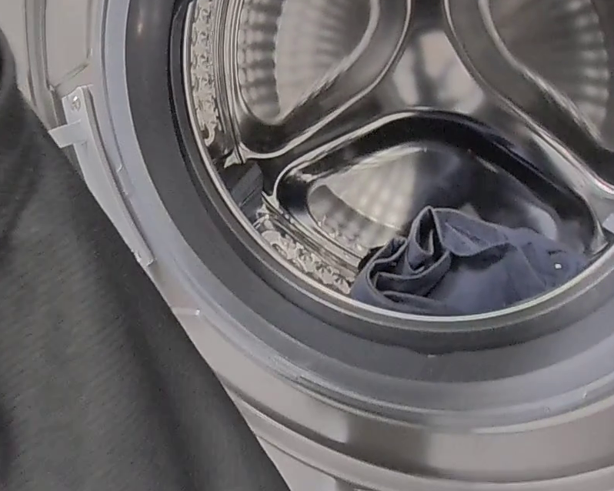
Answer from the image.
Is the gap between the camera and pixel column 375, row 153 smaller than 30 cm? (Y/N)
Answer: N
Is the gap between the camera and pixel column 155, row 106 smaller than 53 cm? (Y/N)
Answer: Y
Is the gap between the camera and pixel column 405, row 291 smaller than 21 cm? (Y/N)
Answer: N
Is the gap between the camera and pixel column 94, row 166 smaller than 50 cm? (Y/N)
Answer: Y
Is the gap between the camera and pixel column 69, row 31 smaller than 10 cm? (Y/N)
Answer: N
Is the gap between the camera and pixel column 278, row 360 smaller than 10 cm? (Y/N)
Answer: N
